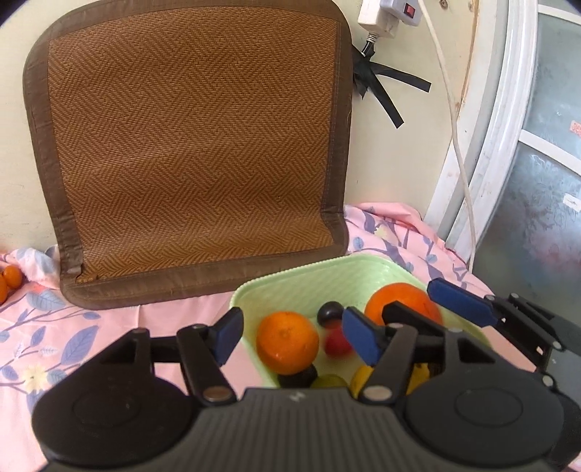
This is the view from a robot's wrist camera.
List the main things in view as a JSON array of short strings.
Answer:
["bowl", "fruit", "brown woven panel", "floral cloth", "black gripper", "white cable", "window"]
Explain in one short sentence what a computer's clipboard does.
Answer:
It temporarily holds copied or cut data so it can be pasted elsewhere.
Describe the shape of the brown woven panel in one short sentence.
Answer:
It is roughly rectangular with rounded corners.
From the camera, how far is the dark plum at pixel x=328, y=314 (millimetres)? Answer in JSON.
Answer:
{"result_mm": 235}
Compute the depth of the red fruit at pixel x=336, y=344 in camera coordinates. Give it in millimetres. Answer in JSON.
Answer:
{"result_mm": 207}
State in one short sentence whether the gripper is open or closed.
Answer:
The gripper is open.
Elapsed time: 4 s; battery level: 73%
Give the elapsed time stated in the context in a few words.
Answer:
4 seconds
